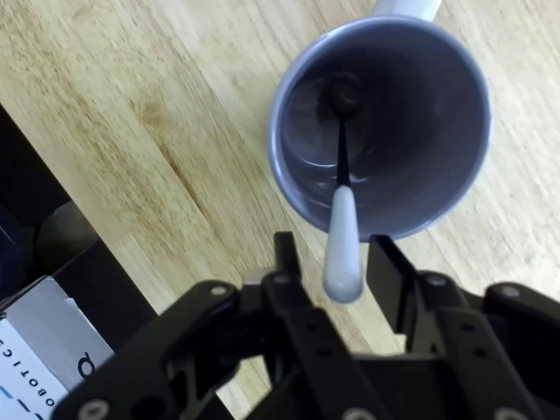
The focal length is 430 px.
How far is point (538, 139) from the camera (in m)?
0.288
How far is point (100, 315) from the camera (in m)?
0.621
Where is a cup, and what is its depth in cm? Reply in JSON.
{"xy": [419, 129], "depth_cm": 21.1}
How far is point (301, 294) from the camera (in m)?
0.119
